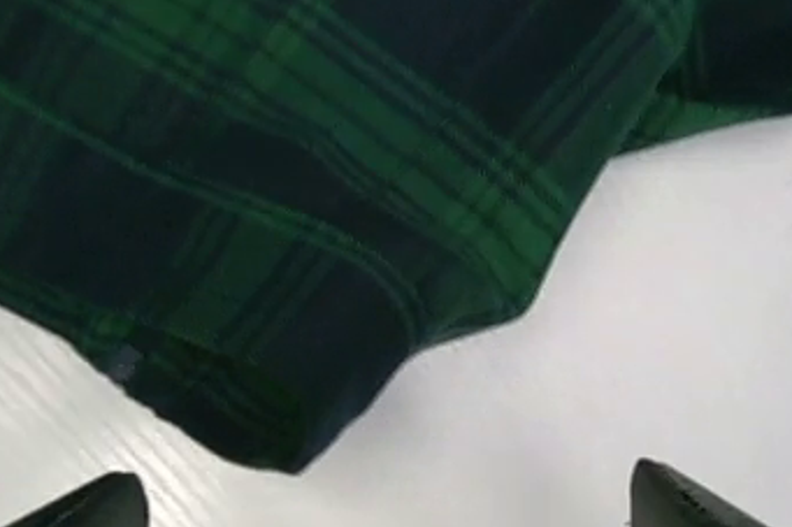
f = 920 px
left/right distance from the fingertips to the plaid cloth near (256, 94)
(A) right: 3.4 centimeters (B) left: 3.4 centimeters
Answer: (B) left: 3.4 centimeters
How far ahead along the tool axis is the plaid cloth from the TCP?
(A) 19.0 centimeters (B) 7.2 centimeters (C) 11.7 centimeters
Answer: (C) 11.7 centimeters
